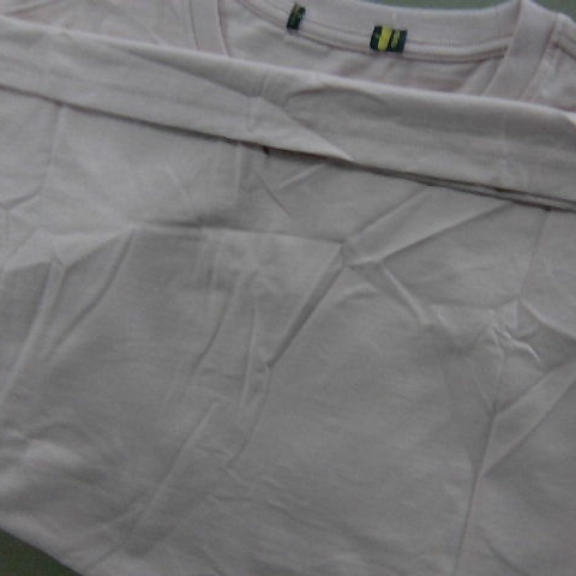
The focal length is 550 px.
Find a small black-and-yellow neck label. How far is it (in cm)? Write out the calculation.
Position in the image: (388, 39)
Opposite edges: (371, 36), (404, 43)
Size in pixels = √((404 - 371)² + (43 - 36)²) = 34 px
True size ≈ 1.7 cm
Distance = focal length × true size / size in pixels = 550 × 1.7 / 34 = 27.5 cm
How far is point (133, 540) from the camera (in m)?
0.315
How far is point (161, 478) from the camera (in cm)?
31.0
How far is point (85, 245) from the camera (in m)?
0.318
